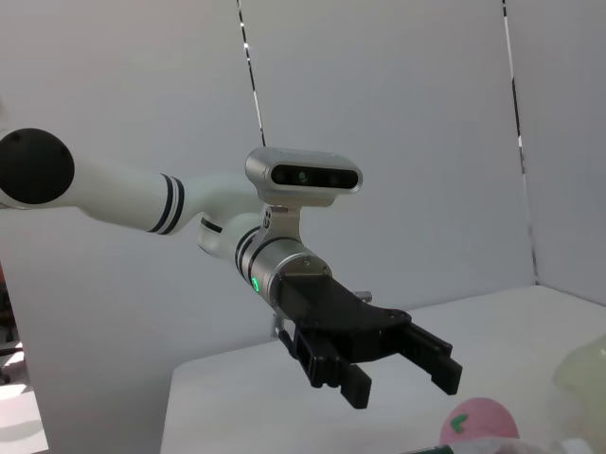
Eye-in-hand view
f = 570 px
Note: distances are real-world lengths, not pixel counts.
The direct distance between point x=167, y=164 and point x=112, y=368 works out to 0.314 meters.
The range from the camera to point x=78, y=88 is 0.796 meters.
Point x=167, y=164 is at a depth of 0.831 meters.
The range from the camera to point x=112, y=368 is 0.856 meters.
